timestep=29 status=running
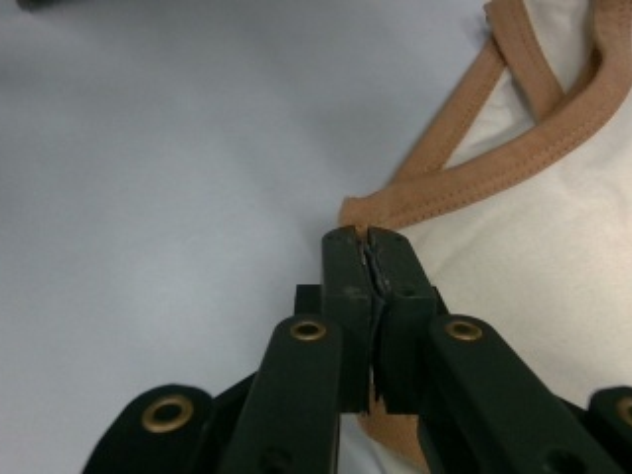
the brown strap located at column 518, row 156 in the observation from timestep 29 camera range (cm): 12.3
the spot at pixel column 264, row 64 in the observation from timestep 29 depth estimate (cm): 14.7
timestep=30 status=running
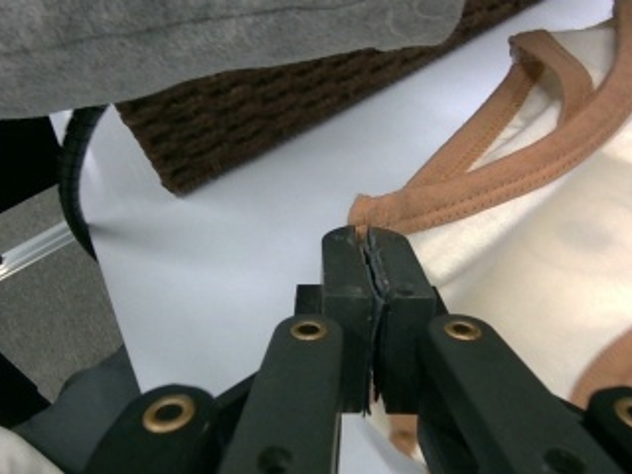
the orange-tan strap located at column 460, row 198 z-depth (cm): 12.6
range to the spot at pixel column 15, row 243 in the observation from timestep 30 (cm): 130.8
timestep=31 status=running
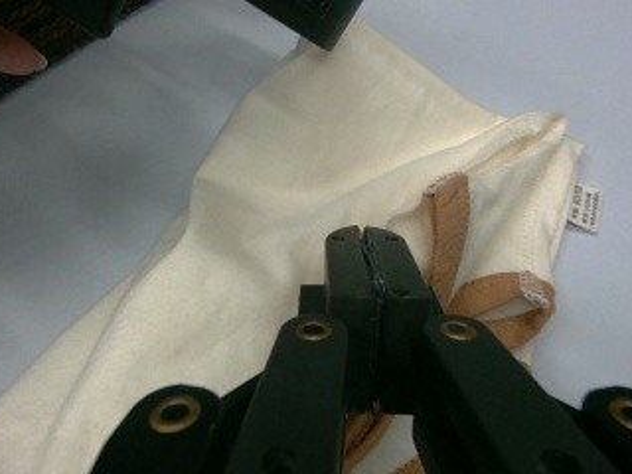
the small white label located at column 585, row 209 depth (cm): 15.5
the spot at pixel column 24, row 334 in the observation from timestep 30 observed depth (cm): 110.2
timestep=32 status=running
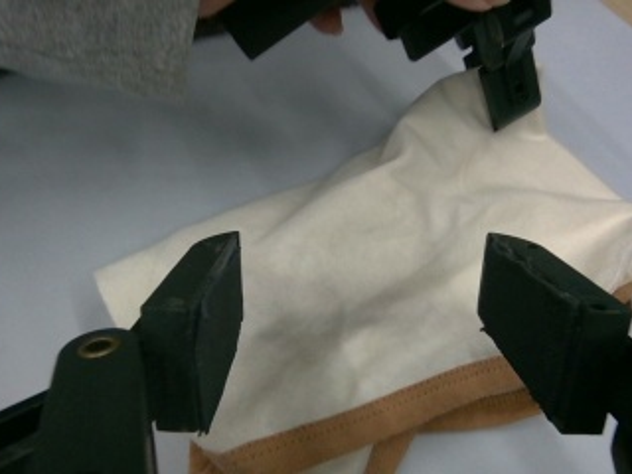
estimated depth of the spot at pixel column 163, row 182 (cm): 19.8
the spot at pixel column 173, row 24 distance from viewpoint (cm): 12.4
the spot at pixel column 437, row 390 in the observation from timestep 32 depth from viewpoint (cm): 16.1
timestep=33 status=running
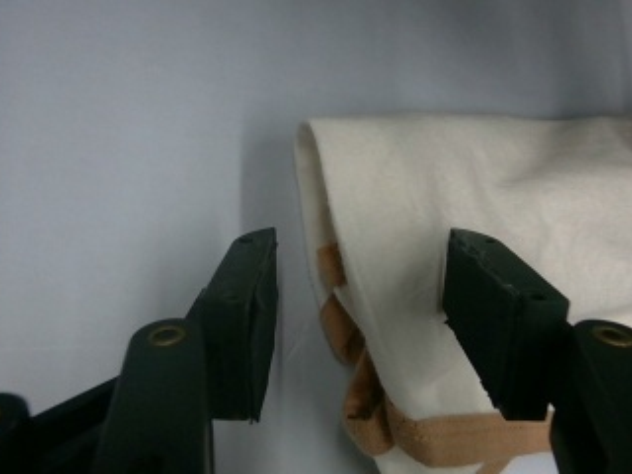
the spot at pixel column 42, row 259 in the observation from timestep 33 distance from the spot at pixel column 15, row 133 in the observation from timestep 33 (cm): 3.3
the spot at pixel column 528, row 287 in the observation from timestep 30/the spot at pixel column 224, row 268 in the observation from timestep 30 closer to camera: spot at pixel column 528, row 287 in the observation from timestep 30
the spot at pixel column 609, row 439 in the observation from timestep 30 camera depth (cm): 5.4
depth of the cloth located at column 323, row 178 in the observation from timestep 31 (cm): 16.2
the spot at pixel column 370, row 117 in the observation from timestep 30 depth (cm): 29.0
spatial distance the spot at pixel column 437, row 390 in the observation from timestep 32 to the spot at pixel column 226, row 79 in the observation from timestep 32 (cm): 18.8
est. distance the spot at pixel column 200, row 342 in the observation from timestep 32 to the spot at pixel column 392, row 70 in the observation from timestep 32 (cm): 23.2
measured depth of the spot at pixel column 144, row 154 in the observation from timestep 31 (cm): 18.8
